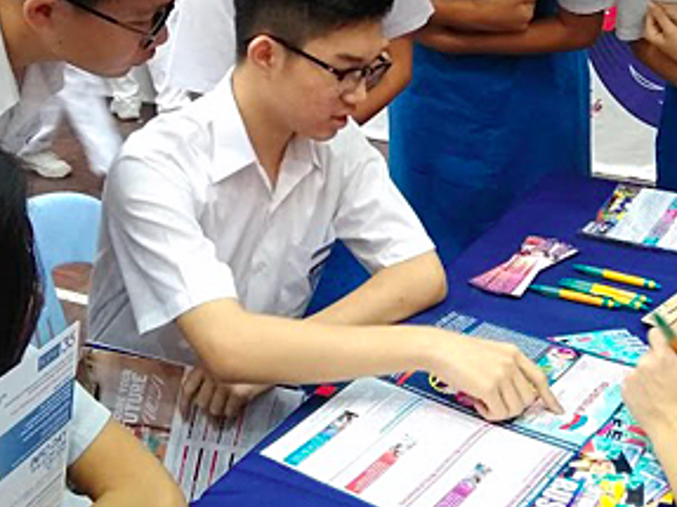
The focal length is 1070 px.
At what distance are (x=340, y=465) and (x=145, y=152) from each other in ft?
1.80

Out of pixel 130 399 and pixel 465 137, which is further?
pixel 465 137

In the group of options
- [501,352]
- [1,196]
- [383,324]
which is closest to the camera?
[1,196]

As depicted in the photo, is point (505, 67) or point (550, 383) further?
point (505, 67)

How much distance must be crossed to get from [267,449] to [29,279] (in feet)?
1.21

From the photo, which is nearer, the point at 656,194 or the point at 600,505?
the point at 600,505

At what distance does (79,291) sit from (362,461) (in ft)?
7.18

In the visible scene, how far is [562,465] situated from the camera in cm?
114

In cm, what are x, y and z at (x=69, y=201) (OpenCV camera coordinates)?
(-46, -9, 182)

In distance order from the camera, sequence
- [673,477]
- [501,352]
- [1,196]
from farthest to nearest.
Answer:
[501,352]
[673,477]
[1,196]

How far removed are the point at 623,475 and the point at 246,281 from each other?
663mm

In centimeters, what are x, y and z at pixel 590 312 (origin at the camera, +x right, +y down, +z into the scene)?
(35, 8, 149)

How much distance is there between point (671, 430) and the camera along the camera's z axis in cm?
110

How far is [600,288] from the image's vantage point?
5.06ft

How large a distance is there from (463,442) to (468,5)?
1.09m

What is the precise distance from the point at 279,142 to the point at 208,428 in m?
0.42

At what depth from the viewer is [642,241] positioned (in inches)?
67.5

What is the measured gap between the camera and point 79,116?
386 cm

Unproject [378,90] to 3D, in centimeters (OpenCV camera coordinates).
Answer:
(7, -30, 192)

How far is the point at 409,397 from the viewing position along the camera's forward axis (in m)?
1.27

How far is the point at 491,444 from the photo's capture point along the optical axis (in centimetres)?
117

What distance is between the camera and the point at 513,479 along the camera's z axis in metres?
1.11

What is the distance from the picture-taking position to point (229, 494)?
3.65ft
